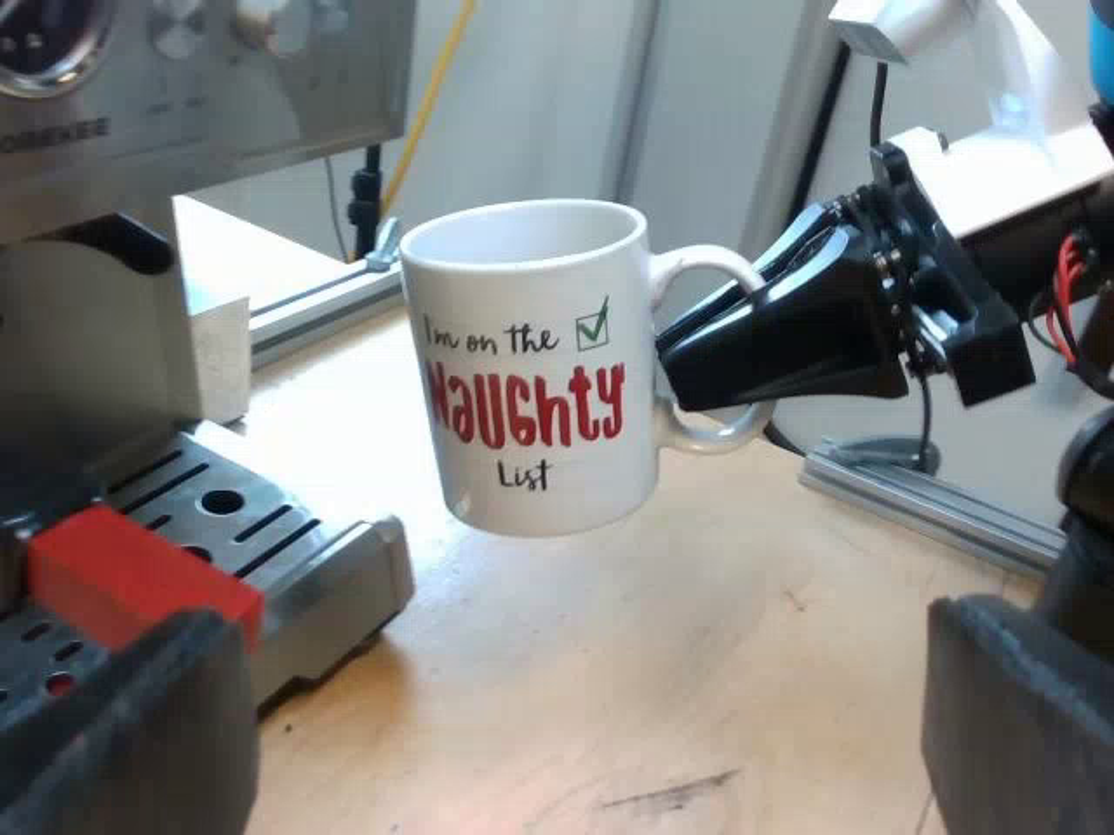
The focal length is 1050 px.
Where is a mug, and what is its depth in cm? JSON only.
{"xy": [531, 374], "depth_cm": 32.3}
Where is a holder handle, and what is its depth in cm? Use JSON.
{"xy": [143, 583], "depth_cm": 21.2}
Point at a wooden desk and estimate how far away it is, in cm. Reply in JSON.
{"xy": [697, 696], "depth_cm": 49.1}
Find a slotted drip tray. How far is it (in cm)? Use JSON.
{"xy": [261, 522], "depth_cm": 45.5}
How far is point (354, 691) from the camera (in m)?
0.46
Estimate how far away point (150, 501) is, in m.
0.45
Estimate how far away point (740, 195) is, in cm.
141.7
